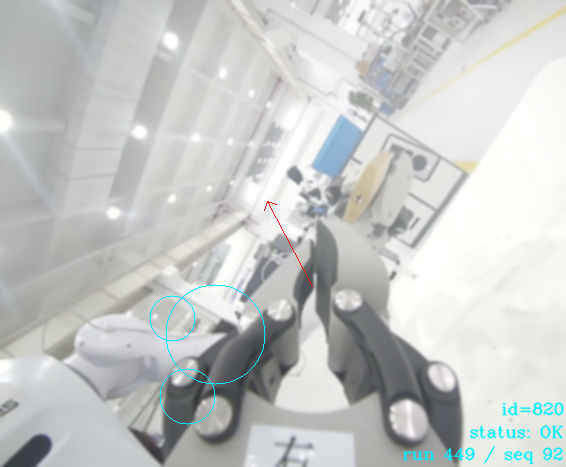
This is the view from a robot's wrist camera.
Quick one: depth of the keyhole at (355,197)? Estimated at 0.21 meters.
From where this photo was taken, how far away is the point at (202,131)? The camera is 5.05 meters from the point at (202,131).
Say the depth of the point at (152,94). Looks like 3.71 meters.
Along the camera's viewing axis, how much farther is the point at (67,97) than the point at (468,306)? The gap is 2.53 meters.
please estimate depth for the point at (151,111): Maybe 3.81 meters.
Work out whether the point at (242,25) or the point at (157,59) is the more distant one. The point at (242,25) lies farther out.
